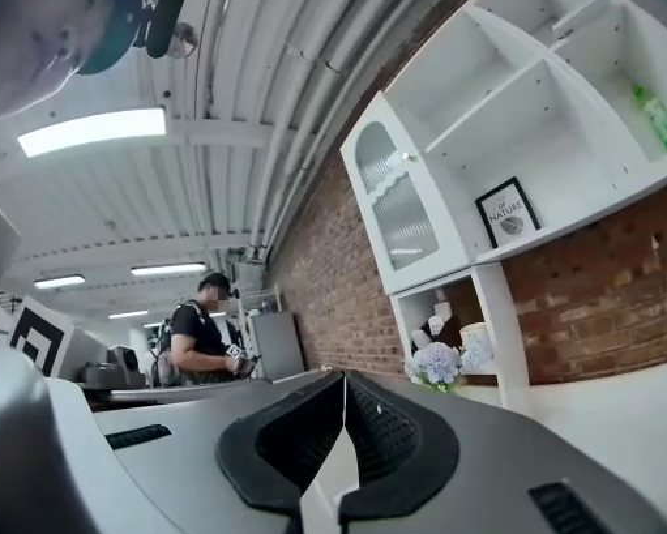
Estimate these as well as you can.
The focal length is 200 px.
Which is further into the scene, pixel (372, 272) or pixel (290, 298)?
pixel (290, 298)
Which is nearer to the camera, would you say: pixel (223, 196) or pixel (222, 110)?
pixel (222, 110)
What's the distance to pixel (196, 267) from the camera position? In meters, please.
2.84
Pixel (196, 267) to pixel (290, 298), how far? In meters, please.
1.68
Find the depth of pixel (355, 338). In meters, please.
1.37
